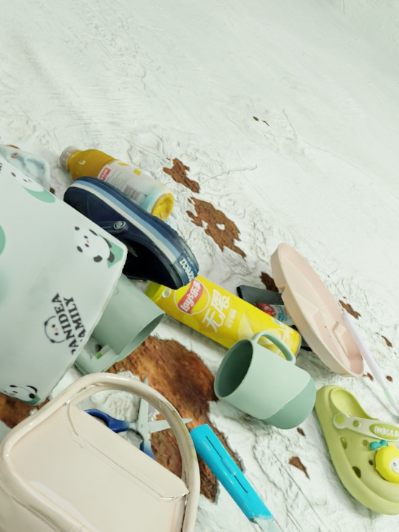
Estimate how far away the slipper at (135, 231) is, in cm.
88.2
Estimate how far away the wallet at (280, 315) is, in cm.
103.2
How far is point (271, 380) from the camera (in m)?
0.824
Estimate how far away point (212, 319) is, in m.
0.888
